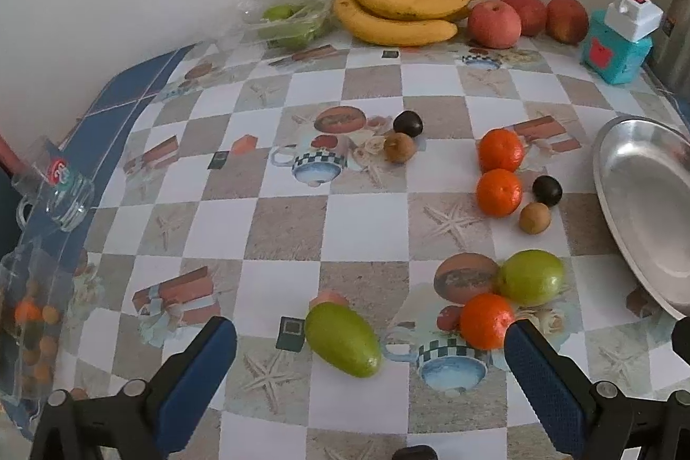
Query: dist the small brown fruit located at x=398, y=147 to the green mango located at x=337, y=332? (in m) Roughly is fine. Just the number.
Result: 0.16
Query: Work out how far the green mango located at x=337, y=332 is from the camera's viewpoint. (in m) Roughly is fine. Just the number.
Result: 0.19
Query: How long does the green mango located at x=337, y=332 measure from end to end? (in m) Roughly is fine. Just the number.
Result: 0.05
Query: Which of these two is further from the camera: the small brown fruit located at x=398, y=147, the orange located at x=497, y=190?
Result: small brown fruit
